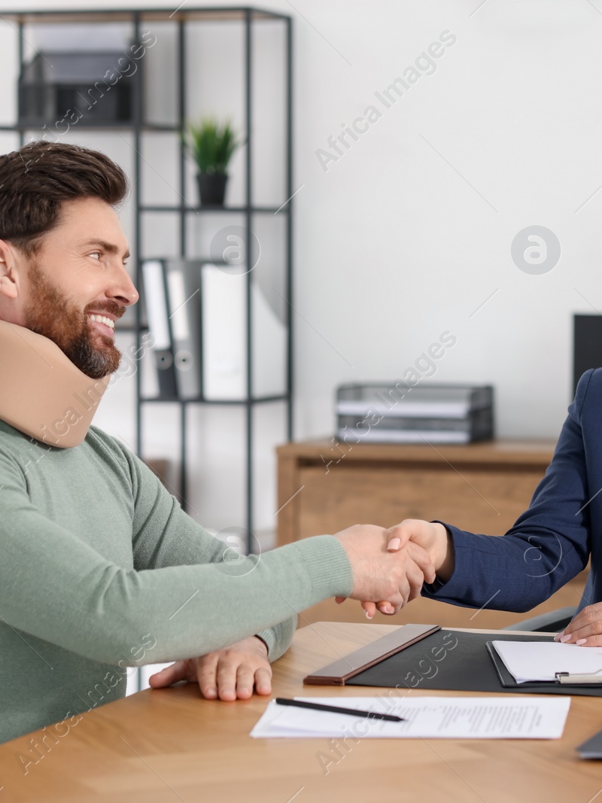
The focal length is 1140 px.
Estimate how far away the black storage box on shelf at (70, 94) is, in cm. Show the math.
Edge pixels: (18, 89), (133, 89)
True span: about 36.0 cm
Apparent span = 133 - 18 = 115 px
Depth = focal length * true span / apparent span = 1140 * 36.0 / 115 = 356.9 cm
